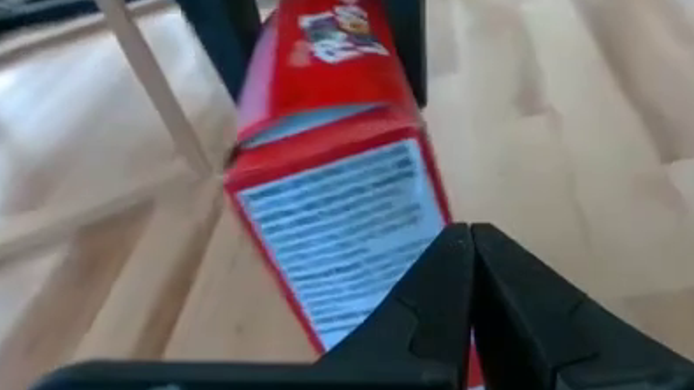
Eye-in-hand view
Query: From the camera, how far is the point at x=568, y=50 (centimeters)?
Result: 33.5cm
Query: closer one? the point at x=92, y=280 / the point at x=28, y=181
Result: the point at x=92, y=280
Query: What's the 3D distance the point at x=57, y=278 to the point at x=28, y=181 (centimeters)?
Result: 12.1cm
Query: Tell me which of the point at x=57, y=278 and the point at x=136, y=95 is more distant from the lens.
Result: the point at x=136, y=95
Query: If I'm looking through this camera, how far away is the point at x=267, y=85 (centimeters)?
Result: 11.9cm
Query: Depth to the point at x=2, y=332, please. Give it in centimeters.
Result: 28.7cm
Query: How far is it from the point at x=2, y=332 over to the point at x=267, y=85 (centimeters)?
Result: 23.4cm
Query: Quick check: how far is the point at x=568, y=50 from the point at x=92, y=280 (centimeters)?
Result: 29.3cm
